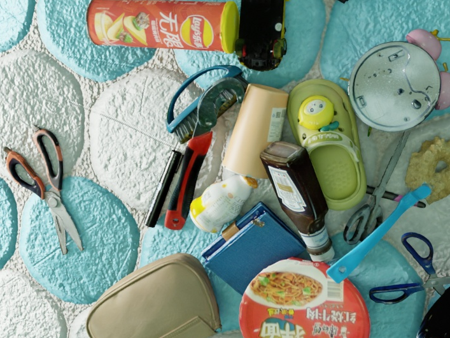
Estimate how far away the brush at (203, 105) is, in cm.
86.0
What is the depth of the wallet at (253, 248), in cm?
89.0
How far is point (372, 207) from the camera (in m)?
0.801
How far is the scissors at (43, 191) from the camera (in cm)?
98.7
